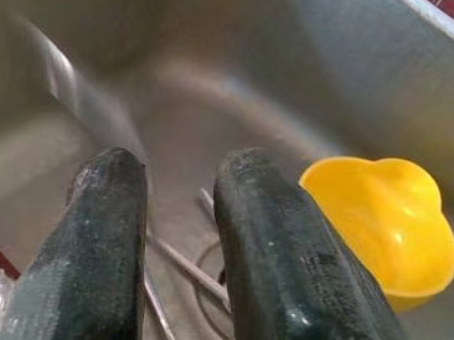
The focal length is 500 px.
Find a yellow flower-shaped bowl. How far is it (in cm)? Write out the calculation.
Pixel: (382, 204)
Opposite edges: (349, 157), (445, 287)
Size in the image = sqrt((445 - 349)**2 + (287 - 157)**2) = 162 px
Physical size ~ 9.8 cm
Distance from the camera = focal length * physical size / size in the image = 500 * 9.8 / 162 = 30.2 cm
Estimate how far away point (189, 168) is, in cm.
37.1
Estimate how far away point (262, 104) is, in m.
0.407
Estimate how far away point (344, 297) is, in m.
0.060
